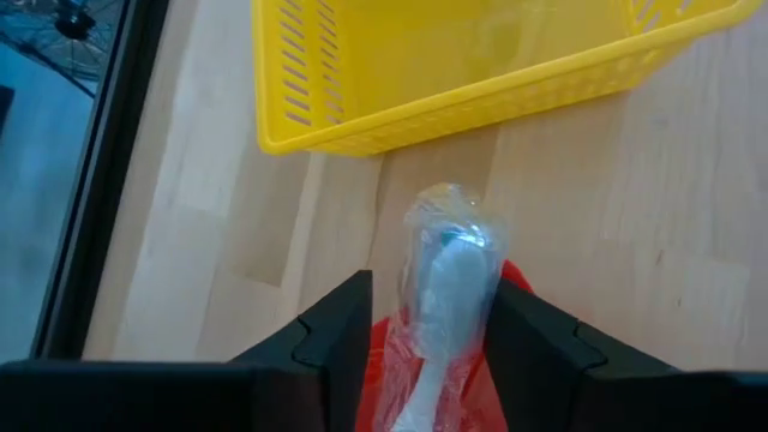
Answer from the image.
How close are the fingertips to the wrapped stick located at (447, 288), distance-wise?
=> 13 millimeters
